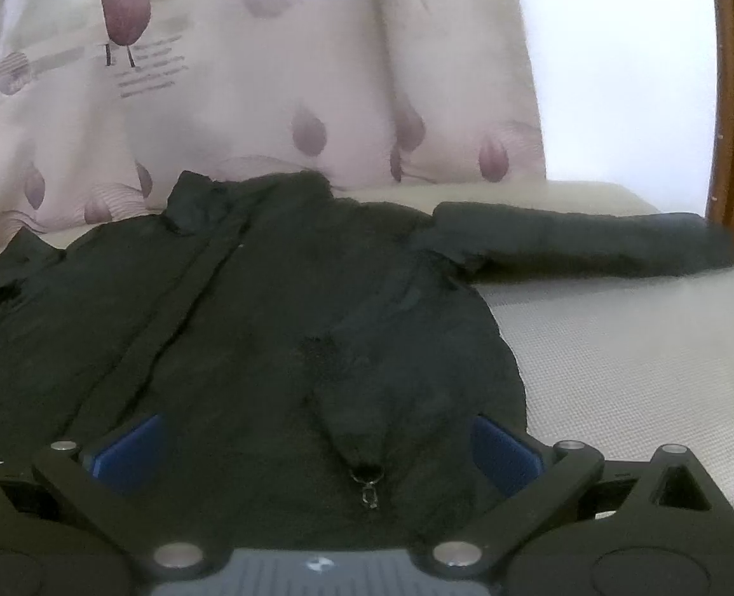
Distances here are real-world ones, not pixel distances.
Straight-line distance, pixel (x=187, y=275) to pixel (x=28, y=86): 52 cm.
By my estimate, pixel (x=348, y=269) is 46 cm from the camera.
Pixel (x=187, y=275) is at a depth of 50 cm.
